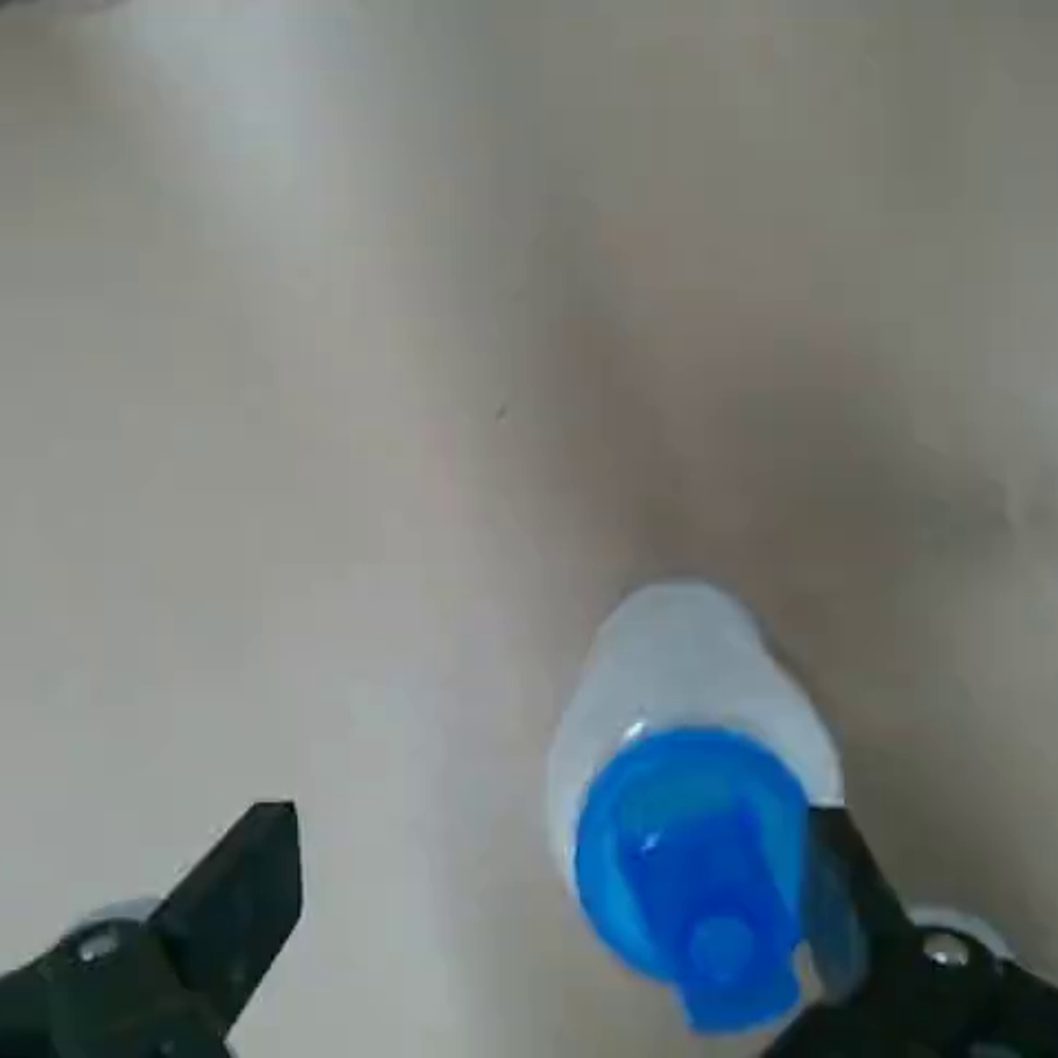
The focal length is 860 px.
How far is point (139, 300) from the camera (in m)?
0.459
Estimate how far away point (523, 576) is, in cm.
45.1
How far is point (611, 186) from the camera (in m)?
0.439
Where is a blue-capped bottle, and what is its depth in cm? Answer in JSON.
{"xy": [693, 754], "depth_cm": 19.7}
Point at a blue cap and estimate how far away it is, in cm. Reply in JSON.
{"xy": [693, 825], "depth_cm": 18.7}
